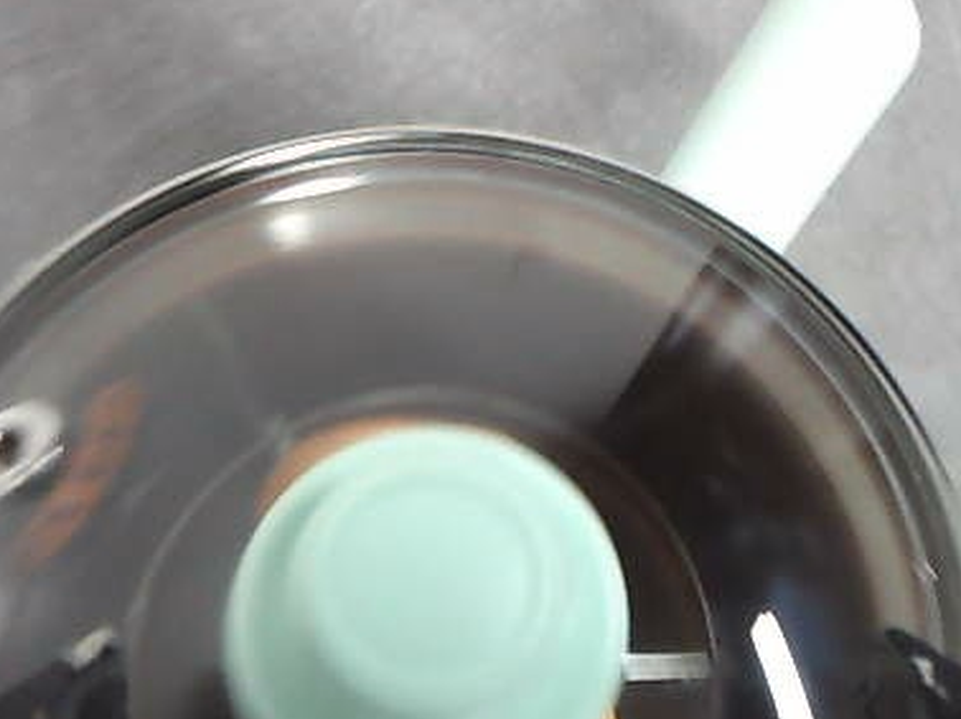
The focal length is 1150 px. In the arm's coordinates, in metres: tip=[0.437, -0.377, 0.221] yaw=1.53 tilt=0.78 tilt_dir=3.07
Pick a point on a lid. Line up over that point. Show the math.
Lid: pixel (85, 468)
Going straight down, the gripper lands at: (506, 674)
Gap right in the picture ≈ -0.065 m
Gap up in the picture ≈ 0.041 m
Picture right, in the arm's axes = (cos(yaw), sin(yaw)) = (cos(1.53), sin(1.53)) = (0.041, 0.999)
Picture up, in the arm's axes = (-sin(yaw), cos(yaw)) = (-0.999, 0.041)
Move = gap right × picture right + gap up × picture up = -0.065 × (0.041, 0.999) + 0.041 × (-0.999, 0.041) = (-0.044, -0.063) m
New position = tip + move = (0.437, -0.377) + (-0.044, -0.063) = (0.393, -0.440) m
Length of the move = √((-0.044)² + (-0.063)²) = 0.077 m
Lined up before the move (within 0.02 m)? 0.077 ≥ 0.02, so no
